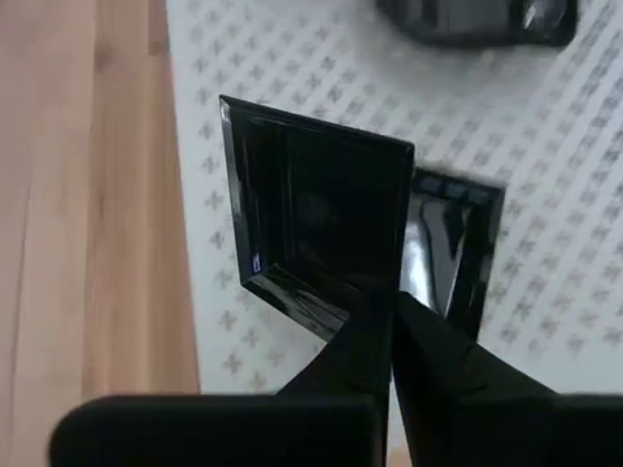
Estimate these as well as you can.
Prompt: Say the depth of the point at (x=8, y=57). Report lengths in mm. Spell it out.
Response: three hundred sixty-six millimetres

Prompt: depth from camera for the point at (x=316, y=188)
Report lengths in mm. Spell it out.
Response: one hundred twelve millimetres

Prompt: Give the depth of the point at (x=66, y=371) relative to the camera. Report lengths in mm. Spell it out.
Response: two hundred ninety-six millimetres

